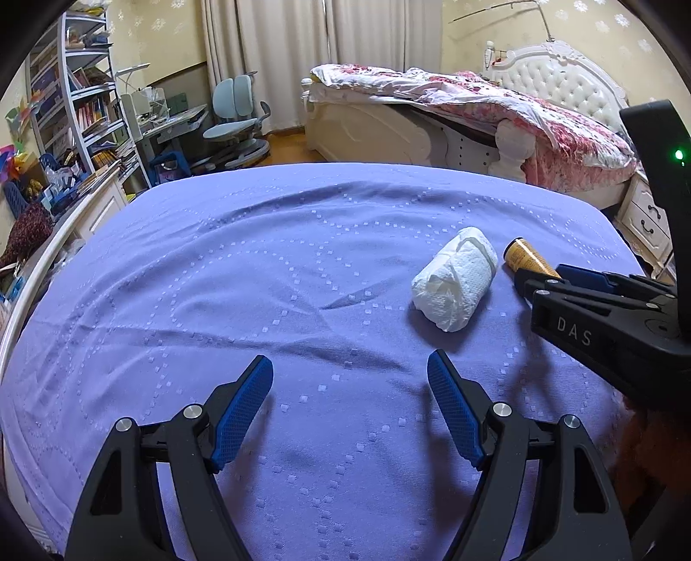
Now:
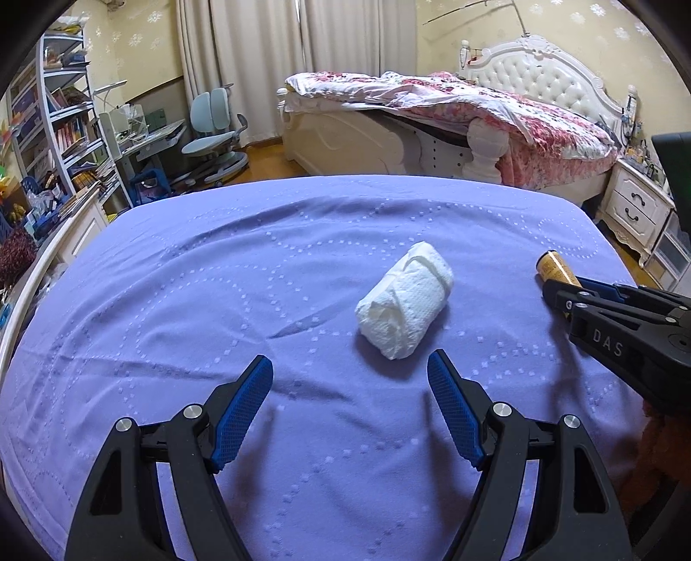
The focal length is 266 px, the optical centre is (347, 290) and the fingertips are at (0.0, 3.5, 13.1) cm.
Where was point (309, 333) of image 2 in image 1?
[362, 306]
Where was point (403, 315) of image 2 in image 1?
[460, 289]
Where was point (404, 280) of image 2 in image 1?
[461, 257]
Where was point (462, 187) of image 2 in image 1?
[496, 183]
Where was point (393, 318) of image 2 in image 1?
[450, 292]
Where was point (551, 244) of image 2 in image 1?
[577, 242]
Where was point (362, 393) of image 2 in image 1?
[416, 363]
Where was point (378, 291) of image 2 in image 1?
[434, 266]
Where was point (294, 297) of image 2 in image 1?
[344, 272]
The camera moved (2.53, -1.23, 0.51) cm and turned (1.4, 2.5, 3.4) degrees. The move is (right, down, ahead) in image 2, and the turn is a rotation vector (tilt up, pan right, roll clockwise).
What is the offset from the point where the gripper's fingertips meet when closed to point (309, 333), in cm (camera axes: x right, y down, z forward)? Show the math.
In image 1: (362, 306)
Lens distortion: small
Without the rotation = (362, 306) rotated by (-1.4, -2.5, -3.4) degrees = (352, 312)
Shift in x = 352 - 309 = 43 px
Pixels from centre = 352 - 347 = 5 px
Depth = (focal length * move right - pixels from centre * move ahead) / shift = (266 * 2.53 - 5 * 0.51) / 43 = (672.98 - 2.55) / 43 = 670.43 / 43 = 15.6 cm
Right of the camera = (x - centre x) * depth / focal length = (309 - 347) * 15.6 / 266 = -2.2 cm
Down from the camera = (y - centre y) * depth / focal length = (333 - 290) * 15.6 / 266 = 2.5 cm
From the fingertips = (right, down, depth) - fingertips = (-2.2, 2.5, 15.6) - (0.0, 3.5, 13.1) = (-2.2, -1.0, 2.5) cm
Between the fingers? no
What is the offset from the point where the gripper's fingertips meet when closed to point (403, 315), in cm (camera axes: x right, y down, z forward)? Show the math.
In image 1: (460, 289)
Lens distortion: too large to triangulate
Estimated depth ~ 12.2 cm
Right of the camera = (x - centre x) * depth / focal length = (403 - 347) * 12.2 / 266 = 2.6 cm
Down from the camera = (y - centre y) * depth / focal length = (315 - 290) * 12.2 / 266 = 1.1 cm
From the fingertips = (right, down, depth) - fingertips = (2.6, 1.1, 12.2) - (0.0, 3.5, 13.1) = (2.6, -2.4, -0.9) cm
Between the fingers? no
